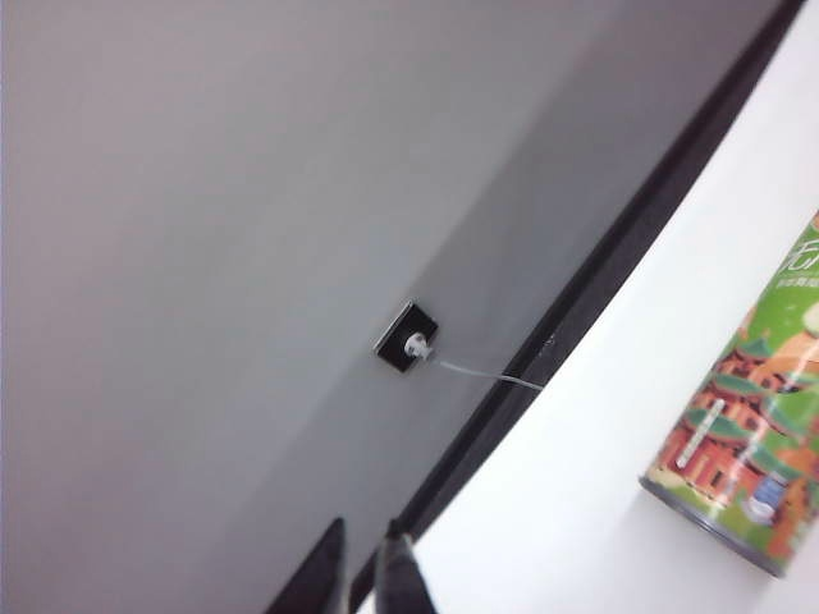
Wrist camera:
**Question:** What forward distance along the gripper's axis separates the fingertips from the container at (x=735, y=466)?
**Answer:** 4.4 inches

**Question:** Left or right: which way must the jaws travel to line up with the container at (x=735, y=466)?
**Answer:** right

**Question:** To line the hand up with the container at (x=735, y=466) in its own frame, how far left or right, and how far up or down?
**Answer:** right by 5.3 inches / down by 3.5 inches

